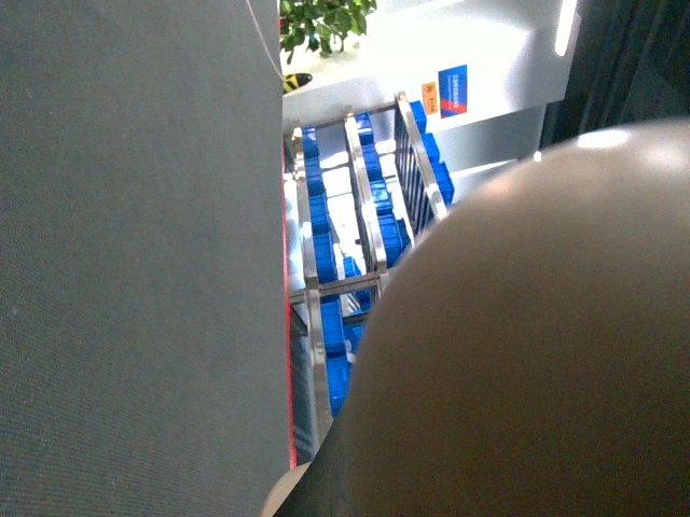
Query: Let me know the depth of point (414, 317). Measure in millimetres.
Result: 65
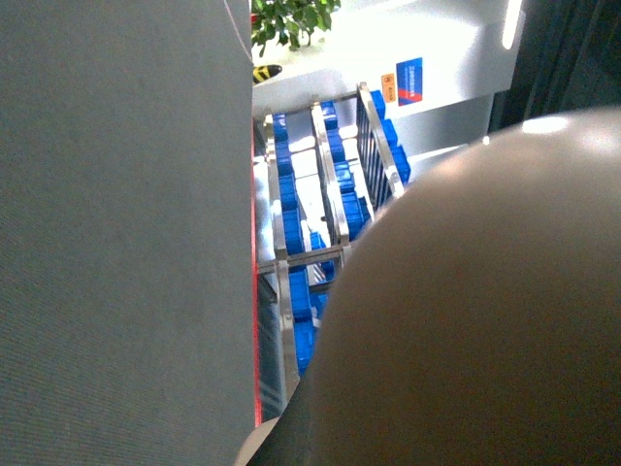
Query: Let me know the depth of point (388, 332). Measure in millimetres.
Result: 63
